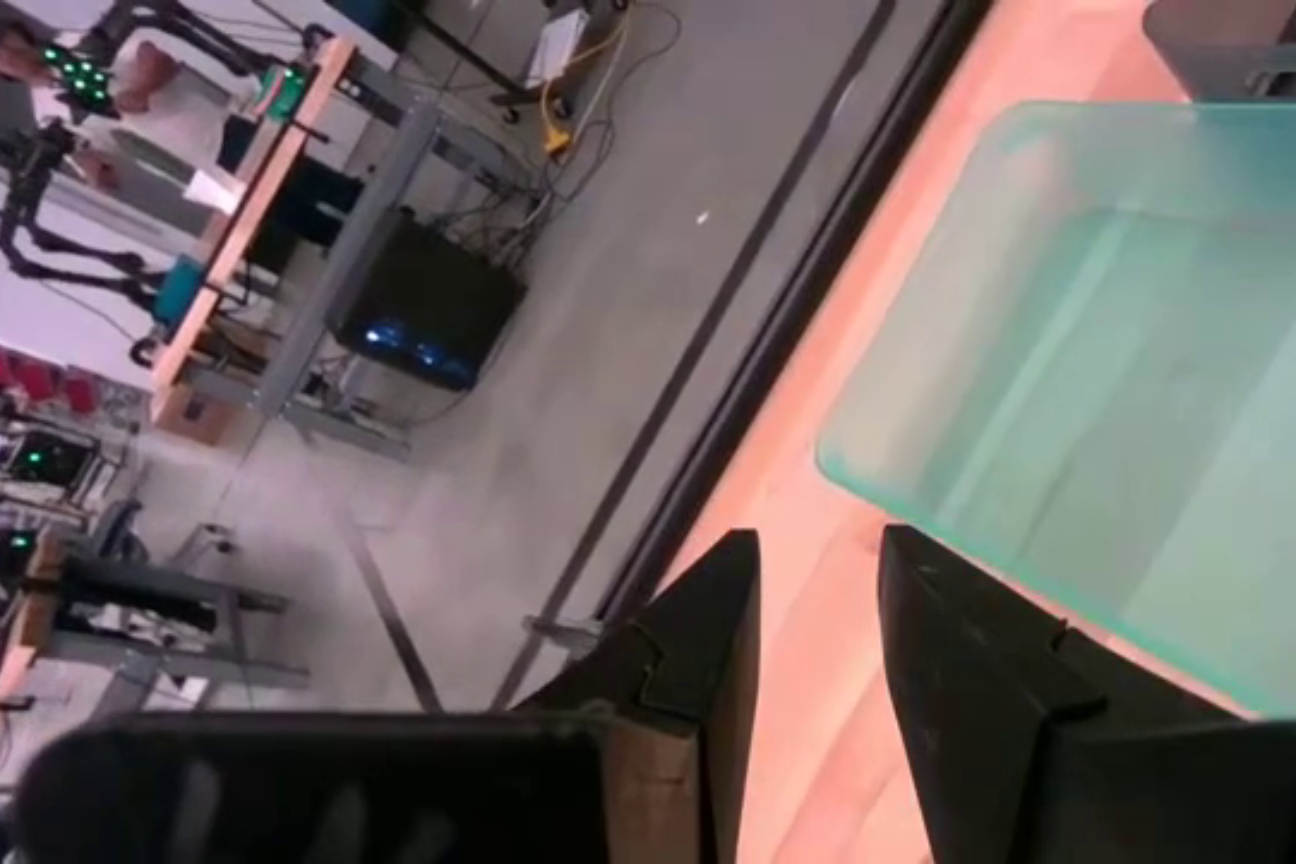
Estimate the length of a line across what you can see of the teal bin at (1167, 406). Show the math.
True size ≈ 20.8 cm
Edges: (1159, 106), (1159, 656)
Size in pixels = 656 - 106 = 550 px
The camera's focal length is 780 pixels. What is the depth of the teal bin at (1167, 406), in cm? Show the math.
Distance from the camera = focal length × true size / size in pixels = 780 × 20.8 / 550 = 29.5 cm
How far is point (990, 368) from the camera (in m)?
0.38
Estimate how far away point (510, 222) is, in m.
3.06
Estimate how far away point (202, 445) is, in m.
4.56
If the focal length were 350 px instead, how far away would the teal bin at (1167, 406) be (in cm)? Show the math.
Distance from the camera = focal length × true size / size in pixels = 350 × 20.8 / 550 = 13.2 cm
